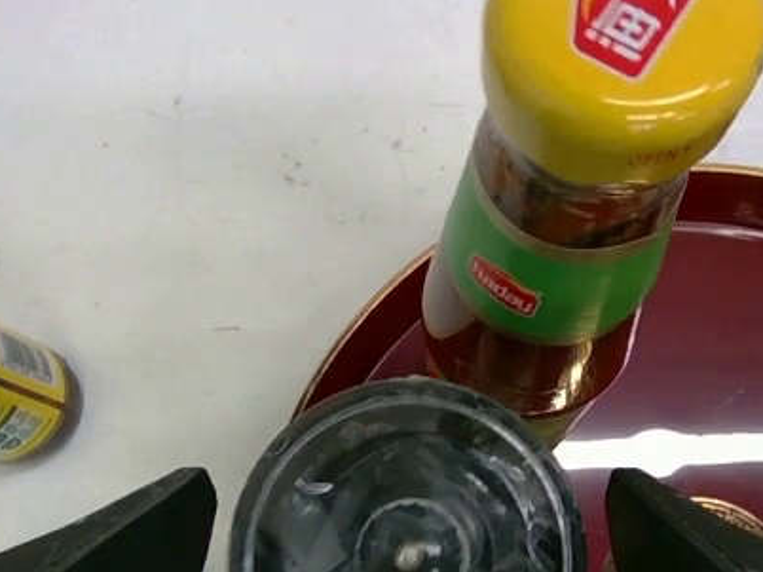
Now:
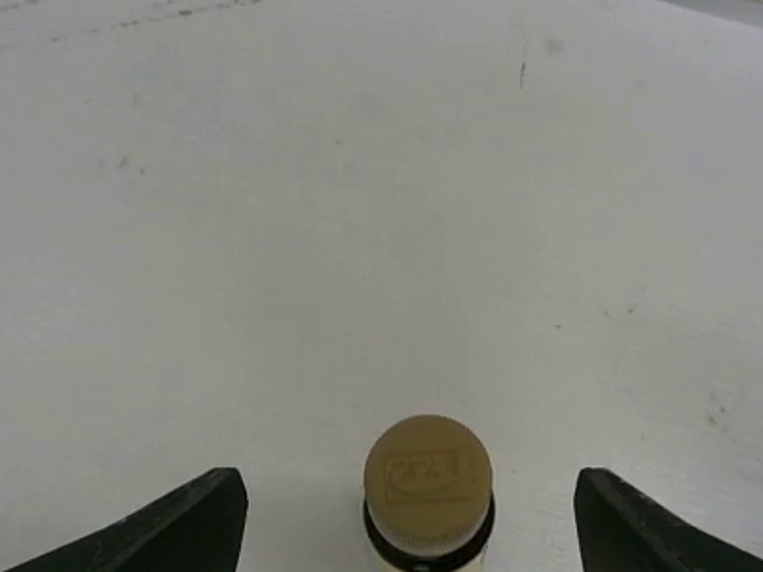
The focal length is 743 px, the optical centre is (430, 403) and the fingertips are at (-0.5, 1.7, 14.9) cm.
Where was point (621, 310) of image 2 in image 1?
[167, 104]
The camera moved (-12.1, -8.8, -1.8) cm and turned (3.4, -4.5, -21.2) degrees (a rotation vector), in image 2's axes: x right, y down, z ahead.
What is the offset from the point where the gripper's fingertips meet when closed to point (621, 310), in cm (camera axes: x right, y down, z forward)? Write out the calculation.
Match in image 1: (167, 104)
Lens distortion: small
Corrected for the turn = (167, 104) rotated by (-3.4, 4.5, 21.2) degrees = (347, 97)
Shift in x = 347 - 621 = -274 px
Pixels from centre = 347 - 430 = -83 px
Depth = (focal length · move right - pixels from centre · move ahead) / shift = (743 · (-12.1) - (-83) · (-1.8)) / (-274) = (-8990.3 - 149.4) / (-274) = -9139.7 / (-274) = 33.4 cm
Right of the camera = (x - centre x) · depth / focal length = (621 - 430) · 33.4 / 743 = 8.6 cm
Down from the camera = (y - centre y) · depth / focal length = (310 - 403) · 33.4 / 743 = -4.2 cm
Offset = (right, down, depth) - fingertips = (8.6, -4.2, 33.4) - (-0.5, 1.7, 14.9) = (9.1, -5.9, 18.5) cm
Between the fingers? no
